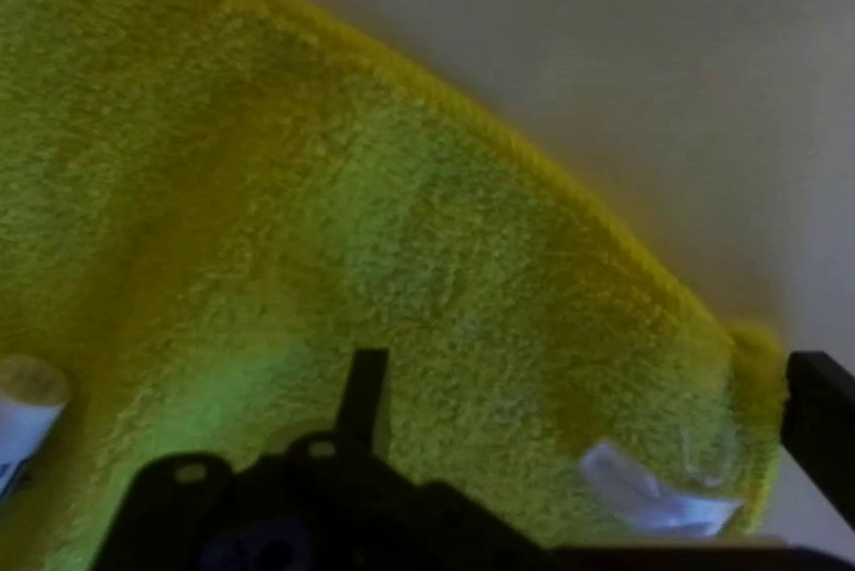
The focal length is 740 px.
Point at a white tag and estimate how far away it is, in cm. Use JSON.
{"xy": [674, 513], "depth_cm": 16.6}
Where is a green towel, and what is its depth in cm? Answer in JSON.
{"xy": [148, 187], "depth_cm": 16.6}
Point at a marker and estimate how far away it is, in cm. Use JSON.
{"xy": [24, 392], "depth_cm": 17.1}
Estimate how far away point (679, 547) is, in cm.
9.6
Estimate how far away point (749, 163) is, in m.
0.154
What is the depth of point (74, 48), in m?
0.158
